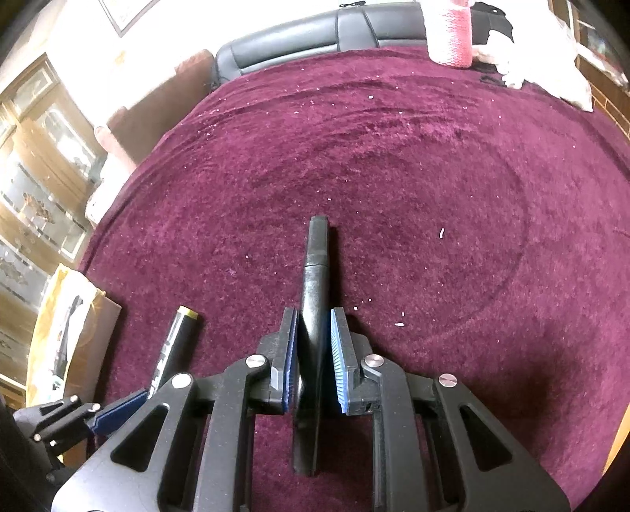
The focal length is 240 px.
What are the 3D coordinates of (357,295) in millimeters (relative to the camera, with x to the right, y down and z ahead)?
(24, 21, 126)

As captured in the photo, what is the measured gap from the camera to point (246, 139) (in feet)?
0.838

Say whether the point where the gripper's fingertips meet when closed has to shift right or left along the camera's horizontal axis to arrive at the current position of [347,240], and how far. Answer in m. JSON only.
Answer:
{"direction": "right", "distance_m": 0.020}

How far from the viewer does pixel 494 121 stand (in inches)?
6.38

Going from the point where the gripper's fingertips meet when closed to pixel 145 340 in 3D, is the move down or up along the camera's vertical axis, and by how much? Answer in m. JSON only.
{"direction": "down", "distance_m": 0.030}

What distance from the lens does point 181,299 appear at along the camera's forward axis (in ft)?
0.528

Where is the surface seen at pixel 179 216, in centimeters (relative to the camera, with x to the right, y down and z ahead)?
(-13.5, -4.1, 21.7)

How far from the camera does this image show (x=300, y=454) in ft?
0.260

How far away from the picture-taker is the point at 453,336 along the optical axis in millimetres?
99

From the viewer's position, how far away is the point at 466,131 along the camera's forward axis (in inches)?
6.49

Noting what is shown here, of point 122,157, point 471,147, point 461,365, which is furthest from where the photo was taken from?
point 122,157

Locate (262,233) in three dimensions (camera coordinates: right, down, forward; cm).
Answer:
(-3.6, -1.7, 16.9)

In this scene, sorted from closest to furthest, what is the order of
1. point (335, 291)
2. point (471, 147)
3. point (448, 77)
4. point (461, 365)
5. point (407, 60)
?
point (461, 365) < point (335, 291) < point (471, 147) < point (448, 77) < point (407, 60)

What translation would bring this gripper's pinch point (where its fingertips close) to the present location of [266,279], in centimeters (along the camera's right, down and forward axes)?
(-3.0, -2.3, 1.9)

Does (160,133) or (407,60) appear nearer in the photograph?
(407,60)

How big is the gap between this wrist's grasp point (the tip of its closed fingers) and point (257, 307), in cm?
3.6

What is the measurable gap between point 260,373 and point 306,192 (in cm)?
13.6

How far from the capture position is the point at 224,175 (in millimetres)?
226

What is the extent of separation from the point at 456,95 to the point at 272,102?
0.250 metres

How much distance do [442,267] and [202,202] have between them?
21.0 centimetres

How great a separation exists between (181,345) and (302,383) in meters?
0.087

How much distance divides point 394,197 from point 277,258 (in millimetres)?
87

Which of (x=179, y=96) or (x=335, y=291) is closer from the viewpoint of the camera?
(x=335, y=291)

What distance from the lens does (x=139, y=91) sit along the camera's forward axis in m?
0.801

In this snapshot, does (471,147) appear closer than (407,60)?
Yes

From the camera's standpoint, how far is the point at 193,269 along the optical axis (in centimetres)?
17.2

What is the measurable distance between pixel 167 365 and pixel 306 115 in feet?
0.899
